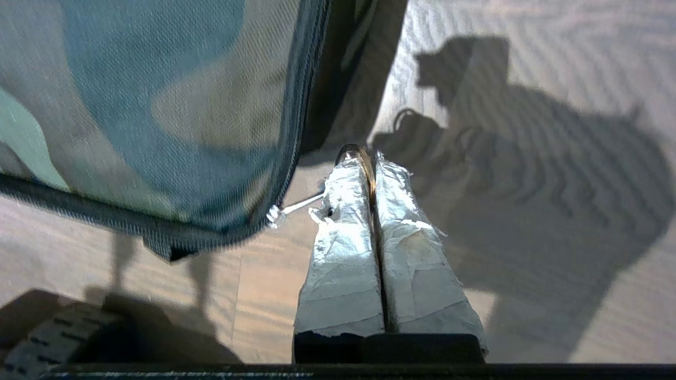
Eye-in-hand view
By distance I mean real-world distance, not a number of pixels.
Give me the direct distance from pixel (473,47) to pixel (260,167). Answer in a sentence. The real-world distance between pixel (473,47) and pixel (260,167) is approximately 21.0 centimetres.
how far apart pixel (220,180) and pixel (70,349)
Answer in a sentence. Going straight from pixel (220,180) to pixel (70,349) covers 32.2 centimetres.
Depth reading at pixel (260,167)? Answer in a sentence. The range from the camera to pixel (260,167) is 14.2 centimetres.
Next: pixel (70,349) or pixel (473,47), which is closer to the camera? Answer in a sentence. Between pixel (70,349) and pixel (473,47), the one closer to the camera is pixel (473,47).
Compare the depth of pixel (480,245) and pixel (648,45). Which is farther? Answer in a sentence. In terms of distance to the camera, between pixel (480,245) and pixel (648,45) the larger belongs to pixel (480,245).
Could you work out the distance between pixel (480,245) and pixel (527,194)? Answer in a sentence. The distance from pixel (480,245) to pixel (527,194) is 6.2 centimetres.
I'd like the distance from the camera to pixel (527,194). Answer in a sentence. From the lens, pixel (527,194) is about 29.8 centimetres away.
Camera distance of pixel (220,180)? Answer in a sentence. The range from the camera to pixel (220,180) is 14.8 centimetres.
